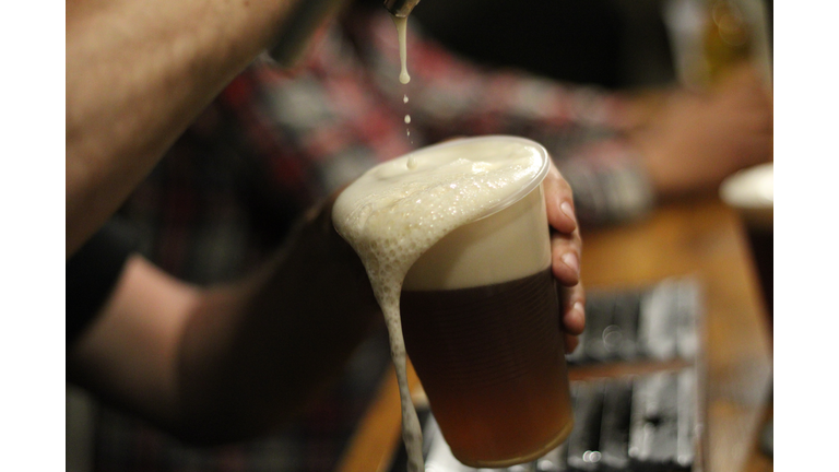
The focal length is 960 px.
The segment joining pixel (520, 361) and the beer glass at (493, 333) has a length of 1.9 cm.
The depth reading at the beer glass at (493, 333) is 40.5 cm.
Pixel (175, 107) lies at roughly 38.8 cm from the camera.
